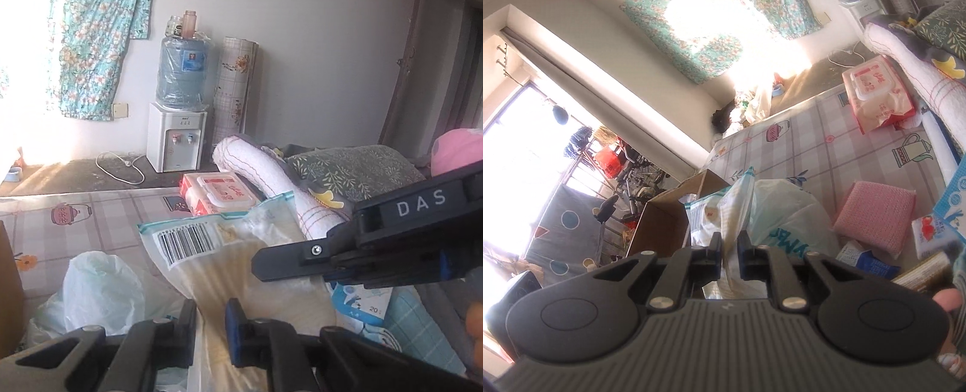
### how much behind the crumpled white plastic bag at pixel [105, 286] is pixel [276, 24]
1.52 m

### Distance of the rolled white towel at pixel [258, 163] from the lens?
0.60 m

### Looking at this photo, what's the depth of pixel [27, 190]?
1.36 m

